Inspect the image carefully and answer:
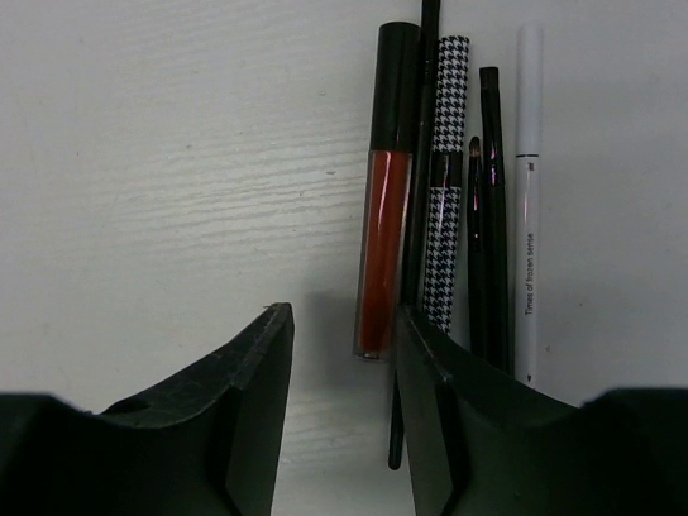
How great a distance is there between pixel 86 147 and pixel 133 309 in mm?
58

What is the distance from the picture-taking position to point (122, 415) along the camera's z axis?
7.0 cm

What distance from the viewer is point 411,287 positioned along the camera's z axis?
159 millimetres

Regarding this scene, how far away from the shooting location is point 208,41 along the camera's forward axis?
162 mm

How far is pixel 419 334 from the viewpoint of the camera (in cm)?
11.4

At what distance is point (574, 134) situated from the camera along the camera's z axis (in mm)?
153

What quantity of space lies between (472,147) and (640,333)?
0.079m

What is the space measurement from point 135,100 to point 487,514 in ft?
0.530

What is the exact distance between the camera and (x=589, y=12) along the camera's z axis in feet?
0.490

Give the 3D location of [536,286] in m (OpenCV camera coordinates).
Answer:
(0.061, 0.009, 0.159)

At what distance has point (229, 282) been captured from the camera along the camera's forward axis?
169 mm

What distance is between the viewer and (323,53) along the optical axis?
15.9 cm

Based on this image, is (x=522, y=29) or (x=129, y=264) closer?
(x=522, y=29)

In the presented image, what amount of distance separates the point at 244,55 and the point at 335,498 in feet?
0.502

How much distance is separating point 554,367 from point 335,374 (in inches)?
2.80

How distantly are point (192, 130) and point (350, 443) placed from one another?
0.118m

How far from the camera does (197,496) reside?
2.43 inches

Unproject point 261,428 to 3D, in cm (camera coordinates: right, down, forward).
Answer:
(-1.7, 3.4, 10.1)

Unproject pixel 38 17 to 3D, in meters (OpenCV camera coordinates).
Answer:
(-0.105, -0.083, 0.167)
